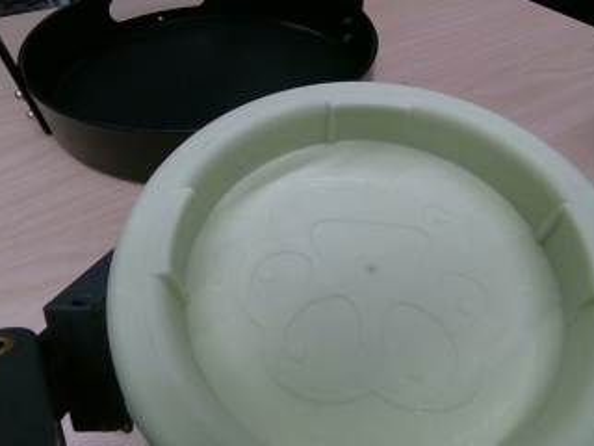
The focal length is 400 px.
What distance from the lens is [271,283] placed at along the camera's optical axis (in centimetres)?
7.5

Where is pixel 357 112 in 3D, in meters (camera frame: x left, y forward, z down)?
(-0.014, 0.089, -0.025)

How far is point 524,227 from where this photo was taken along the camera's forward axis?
8.0cm

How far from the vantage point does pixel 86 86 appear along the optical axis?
0.32 m

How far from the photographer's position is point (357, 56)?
1.103ft

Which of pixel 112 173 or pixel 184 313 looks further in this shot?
pixel 112 173

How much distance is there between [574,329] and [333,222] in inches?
1.83

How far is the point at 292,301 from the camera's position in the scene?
0.07 metres

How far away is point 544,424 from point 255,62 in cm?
34.2

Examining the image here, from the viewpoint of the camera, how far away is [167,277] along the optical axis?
67 millimetres

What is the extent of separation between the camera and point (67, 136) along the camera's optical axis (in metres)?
0.25

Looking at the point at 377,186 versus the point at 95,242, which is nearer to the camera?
the point at 377,186

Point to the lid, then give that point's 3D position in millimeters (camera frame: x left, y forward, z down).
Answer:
(379, 270), at (-16, 76, 9)

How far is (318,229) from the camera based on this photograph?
0.08m

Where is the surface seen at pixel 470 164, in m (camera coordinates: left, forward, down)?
(-0.039, 0.087, -0.013)

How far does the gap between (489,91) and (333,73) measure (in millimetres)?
128

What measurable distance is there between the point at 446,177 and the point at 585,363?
0.144 ft

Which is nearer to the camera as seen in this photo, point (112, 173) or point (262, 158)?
point (262, 158)
